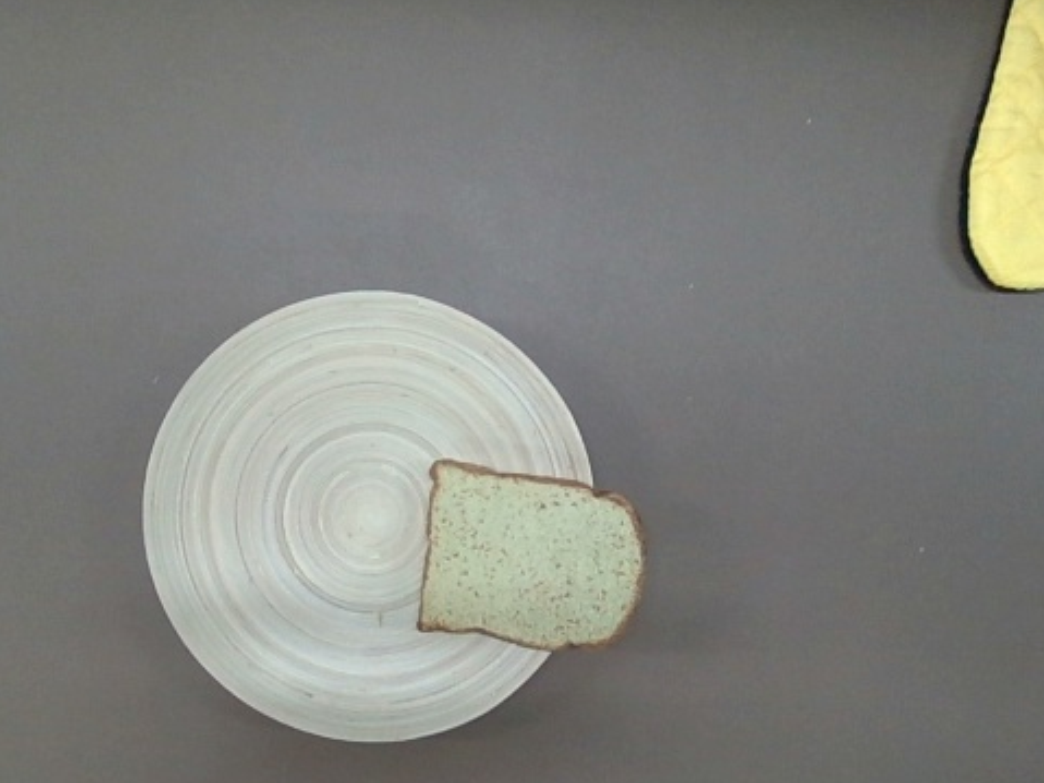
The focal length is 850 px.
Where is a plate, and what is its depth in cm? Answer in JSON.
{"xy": [308, 511], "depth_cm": 58.3}
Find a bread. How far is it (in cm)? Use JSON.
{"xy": [532, 559], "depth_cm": 53.7}
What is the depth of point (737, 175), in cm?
55.3
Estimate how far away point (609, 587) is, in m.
0.523
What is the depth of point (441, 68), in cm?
55.3
